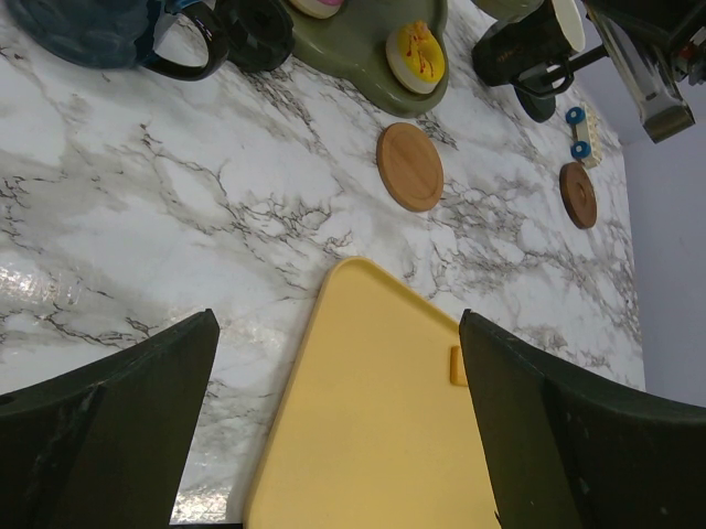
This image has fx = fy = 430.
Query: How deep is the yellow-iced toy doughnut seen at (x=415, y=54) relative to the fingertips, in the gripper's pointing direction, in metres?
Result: 0.338 m more.
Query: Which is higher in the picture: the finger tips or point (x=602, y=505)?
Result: The finger tips are higher in the picture.
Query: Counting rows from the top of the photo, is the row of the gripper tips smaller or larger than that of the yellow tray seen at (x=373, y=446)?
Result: The row number is smaller for the gripper tips.
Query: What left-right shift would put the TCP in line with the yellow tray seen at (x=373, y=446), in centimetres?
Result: Estimate: 2.0 cm right.
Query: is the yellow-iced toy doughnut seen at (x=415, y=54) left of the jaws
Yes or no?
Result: No.
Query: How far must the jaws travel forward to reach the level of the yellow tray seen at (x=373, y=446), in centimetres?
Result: 2.8 cm ahead.
